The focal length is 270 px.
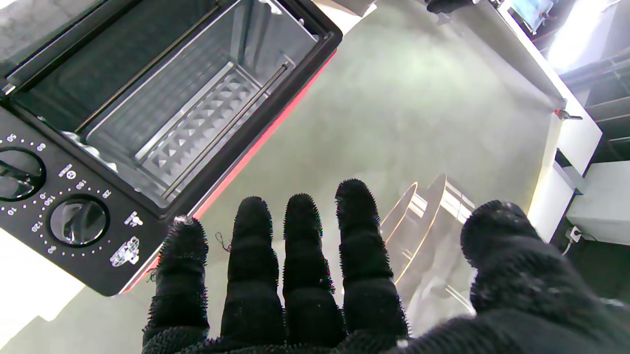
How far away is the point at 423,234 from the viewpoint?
76.6 cm

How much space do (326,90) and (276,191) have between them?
0.341 meters

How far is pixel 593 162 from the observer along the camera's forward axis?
2.059m

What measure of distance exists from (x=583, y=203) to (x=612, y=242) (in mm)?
315

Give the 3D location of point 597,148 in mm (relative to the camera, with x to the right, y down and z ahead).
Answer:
(2293, -252, 2094)

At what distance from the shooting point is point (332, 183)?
28.42 inches

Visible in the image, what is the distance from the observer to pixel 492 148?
96.4 centimetres

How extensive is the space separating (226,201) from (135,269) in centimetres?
41.6

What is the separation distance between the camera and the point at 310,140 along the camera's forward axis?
739mm

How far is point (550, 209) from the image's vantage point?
1976mm

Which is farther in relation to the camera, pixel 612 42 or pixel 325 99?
pixel 612 42

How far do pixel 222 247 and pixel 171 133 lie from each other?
0.291 metres

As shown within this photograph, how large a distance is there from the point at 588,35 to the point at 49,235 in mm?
3579

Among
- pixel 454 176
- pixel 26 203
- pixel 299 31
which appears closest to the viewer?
pixel 26 203

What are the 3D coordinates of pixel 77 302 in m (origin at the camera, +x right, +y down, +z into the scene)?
(-0.426, 0.225, 0.487)

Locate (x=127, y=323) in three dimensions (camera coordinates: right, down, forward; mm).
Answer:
(-343, 271, 504)

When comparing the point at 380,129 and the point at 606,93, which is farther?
the point at 606,93

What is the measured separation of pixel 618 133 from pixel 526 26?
109.6cm

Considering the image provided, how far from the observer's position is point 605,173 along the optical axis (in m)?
1.944

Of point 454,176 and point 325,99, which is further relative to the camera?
point 454,176

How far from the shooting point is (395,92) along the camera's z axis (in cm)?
87.2

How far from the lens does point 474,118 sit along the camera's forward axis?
972mm

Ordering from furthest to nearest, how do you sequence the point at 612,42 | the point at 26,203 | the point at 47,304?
the point at 612,42
the point at 47,304
the point at 26,203
